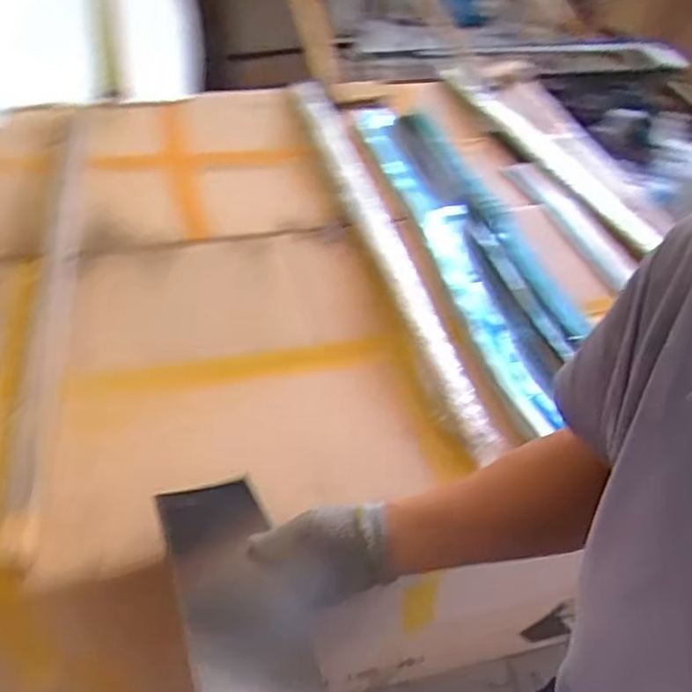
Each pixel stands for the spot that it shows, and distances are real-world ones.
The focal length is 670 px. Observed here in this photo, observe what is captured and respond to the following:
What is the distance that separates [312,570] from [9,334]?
0.53 metres

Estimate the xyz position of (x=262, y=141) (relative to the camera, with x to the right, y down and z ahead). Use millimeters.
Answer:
(-197, -484, 1592)

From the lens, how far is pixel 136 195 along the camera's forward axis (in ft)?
3.89

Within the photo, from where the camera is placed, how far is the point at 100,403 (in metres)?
0.84

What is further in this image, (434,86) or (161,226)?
(434,86)

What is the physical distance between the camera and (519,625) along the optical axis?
1316 millimetres

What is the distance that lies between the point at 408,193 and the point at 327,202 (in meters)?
0.16

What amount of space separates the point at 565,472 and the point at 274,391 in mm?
443

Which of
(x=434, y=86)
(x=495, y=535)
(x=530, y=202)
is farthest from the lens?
(x=434, y=86)

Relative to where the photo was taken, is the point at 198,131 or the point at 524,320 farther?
the point at 198,131

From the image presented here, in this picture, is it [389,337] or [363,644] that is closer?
[389,337]

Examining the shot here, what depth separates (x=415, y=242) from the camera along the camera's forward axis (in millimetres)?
1127

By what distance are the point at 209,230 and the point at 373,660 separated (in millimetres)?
825

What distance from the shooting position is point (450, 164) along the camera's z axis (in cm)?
137.8

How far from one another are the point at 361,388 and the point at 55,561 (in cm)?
40.6

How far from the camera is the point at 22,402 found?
815 mm

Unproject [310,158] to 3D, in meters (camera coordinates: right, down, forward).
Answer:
(-0.068, -0.358, 1.279)

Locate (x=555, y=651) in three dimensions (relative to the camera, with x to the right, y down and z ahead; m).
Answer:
(0.436, 0.636, 1.398)

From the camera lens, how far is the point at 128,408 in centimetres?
85.0

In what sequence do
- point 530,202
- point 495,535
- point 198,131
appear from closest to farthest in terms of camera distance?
point 495,535, point 530,202, point 198,131

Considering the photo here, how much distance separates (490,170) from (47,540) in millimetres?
1069

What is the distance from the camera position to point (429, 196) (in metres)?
1.26

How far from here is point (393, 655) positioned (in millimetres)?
1237
